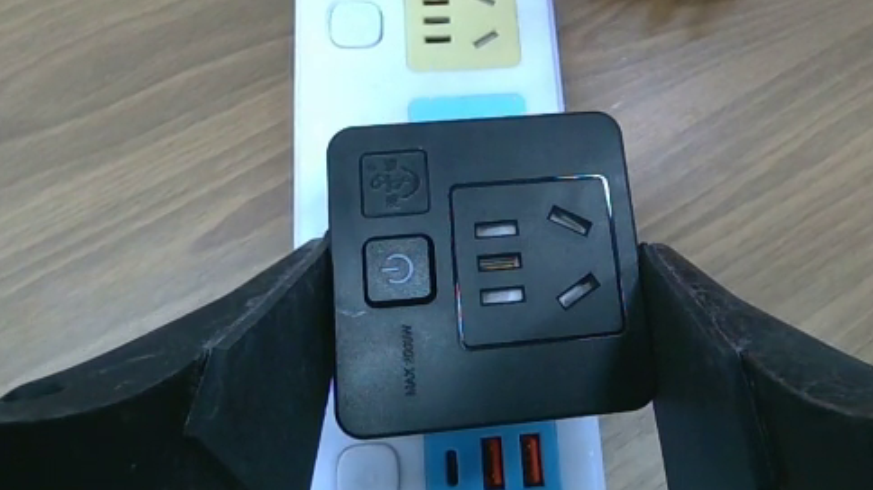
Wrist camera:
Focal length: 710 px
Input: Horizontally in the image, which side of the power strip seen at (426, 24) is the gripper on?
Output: Right
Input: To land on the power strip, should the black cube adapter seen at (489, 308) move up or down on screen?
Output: Up
